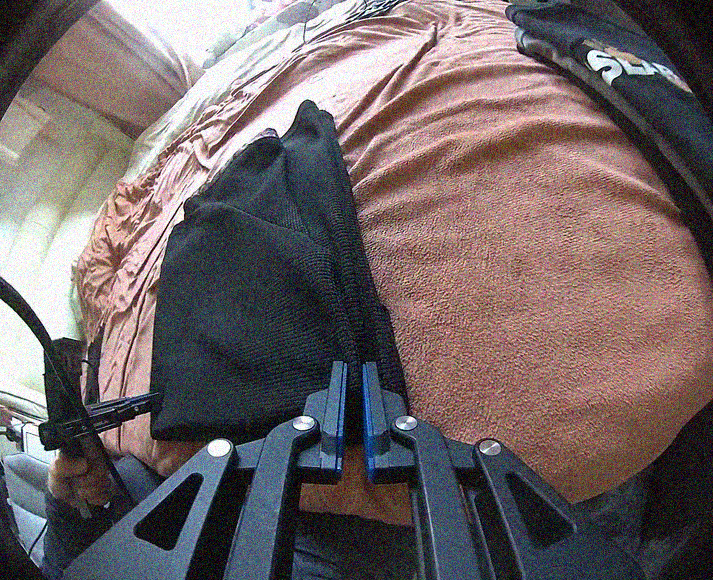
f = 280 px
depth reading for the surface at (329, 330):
146 millimeters
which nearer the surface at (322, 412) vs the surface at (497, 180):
The surface at (322, 412)
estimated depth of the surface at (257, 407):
151 millimeters
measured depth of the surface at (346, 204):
180 millimeters
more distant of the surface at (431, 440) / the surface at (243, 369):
The surface at (243, 369)
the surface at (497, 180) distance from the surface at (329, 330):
133 millimeters
